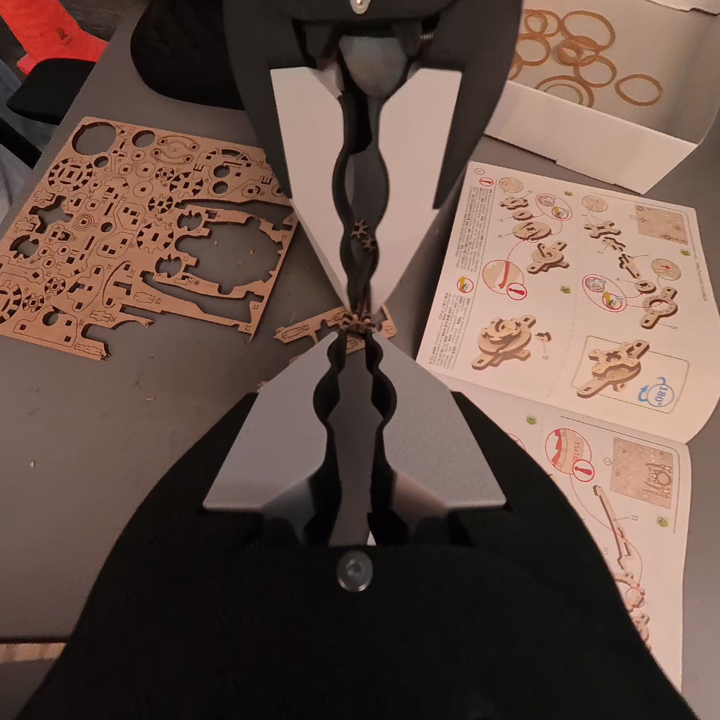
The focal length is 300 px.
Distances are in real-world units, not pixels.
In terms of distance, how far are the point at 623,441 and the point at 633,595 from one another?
0.068 meters

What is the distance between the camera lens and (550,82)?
0.711ft

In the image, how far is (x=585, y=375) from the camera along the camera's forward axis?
0.152 meters

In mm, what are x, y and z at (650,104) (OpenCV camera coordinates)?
(199, -175, 207)

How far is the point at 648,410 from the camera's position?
15.1cm

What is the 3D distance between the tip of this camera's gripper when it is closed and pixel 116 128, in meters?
0.239

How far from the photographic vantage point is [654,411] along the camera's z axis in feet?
0.493

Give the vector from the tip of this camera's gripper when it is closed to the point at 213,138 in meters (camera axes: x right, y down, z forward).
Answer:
(-0.102, -0.144, 0.061)

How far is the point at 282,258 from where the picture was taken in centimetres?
18.3

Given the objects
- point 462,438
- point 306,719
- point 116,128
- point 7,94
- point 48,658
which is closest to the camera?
point 306,719

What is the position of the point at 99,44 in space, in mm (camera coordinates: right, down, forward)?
(-1046, -1270, 1215)

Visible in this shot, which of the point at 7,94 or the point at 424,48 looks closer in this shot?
the point at 424,48

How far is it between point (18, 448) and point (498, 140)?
0.345 m

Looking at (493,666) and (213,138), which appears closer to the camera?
(493,666)

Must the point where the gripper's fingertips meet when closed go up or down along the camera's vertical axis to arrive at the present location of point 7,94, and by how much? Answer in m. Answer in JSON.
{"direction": "up", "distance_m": 0.909}

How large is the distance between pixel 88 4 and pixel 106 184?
2059mm

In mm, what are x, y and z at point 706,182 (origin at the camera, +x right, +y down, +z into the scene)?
(220, -113, 192)

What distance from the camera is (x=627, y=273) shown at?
0.166 meters

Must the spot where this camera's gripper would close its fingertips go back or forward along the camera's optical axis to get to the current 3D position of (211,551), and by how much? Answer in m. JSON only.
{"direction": "back", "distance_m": 0.097}

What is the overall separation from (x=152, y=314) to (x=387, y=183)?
0.155 meters

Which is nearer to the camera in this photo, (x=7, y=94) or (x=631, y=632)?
(x=631, y=632)

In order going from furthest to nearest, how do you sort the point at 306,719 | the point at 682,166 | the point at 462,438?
the point at 682,166 → the point at 462,438 → the point at 306,719

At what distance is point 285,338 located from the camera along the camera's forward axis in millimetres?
173

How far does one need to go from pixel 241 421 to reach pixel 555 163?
24.9 centimetres

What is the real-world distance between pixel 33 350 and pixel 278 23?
0.210 m

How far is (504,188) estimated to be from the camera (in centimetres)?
19.1

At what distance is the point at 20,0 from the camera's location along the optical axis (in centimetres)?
102.1
